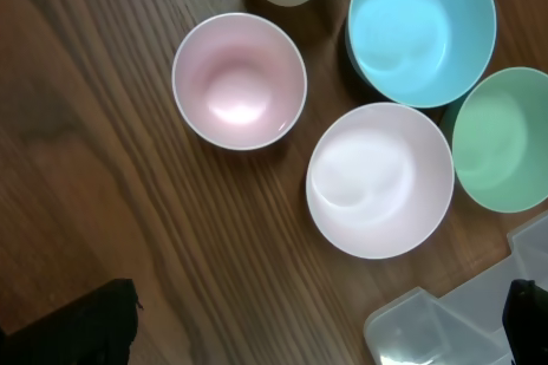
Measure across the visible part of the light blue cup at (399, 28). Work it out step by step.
Actual size ≈ 11.4 cm
Opposite edges: (347, 28), (495, 28)
Apparent size = 495 − 347 = 148 px
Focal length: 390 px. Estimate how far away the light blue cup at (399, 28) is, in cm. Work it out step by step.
Distance = focal length × actual size ÷ apparent size = 390 × 11.4 ÷ 148 = 30.0 cm
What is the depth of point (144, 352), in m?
0.309
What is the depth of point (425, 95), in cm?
31.4
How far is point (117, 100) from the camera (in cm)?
28.0
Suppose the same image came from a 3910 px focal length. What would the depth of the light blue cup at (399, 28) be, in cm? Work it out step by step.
Distance = focal length × actual size ÷ apparent size = 3910 × 11.4 ÷ 148 = 301.2 cm
